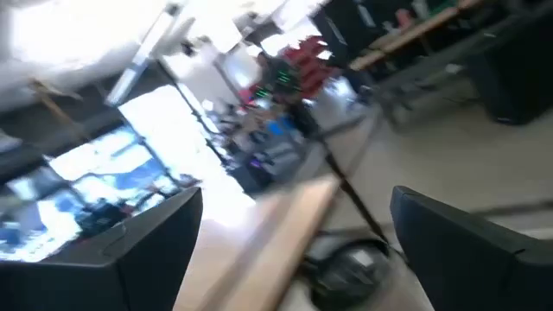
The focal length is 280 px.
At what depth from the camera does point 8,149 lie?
10.522ft

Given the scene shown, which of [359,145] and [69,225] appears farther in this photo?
[69,225]

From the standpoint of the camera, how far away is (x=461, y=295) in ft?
0.235

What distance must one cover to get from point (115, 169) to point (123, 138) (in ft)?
1.346

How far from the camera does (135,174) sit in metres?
3.583

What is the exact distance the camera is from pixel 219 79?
3976 mm

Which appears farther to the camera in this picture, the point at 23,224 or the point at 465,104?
the point at 23,224

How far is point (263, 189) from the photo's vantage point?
10.811ft

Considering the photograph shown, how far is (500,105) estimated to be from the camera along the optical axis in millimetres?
1682

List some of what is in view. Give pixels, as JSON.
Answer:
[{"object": "tan board", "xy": [276, 238]}]

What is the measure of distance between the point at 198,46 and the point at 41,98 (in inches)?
80.00

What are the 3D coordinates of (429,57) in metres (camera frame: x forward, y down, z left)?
(2.172, -0.764, -1.187)

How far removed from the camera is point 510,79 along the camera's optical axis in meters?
1.591

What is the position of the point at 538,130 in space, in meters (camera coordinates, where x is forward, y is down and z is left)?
(1.555, -0.141, -1.467)

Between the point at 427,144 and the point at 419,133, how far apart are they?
9.07 inches

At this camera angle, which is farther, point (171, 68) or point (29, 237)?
point (171, 68)

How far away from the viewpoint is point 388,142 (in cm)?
245.3

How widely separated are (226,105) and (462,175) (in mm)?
3119
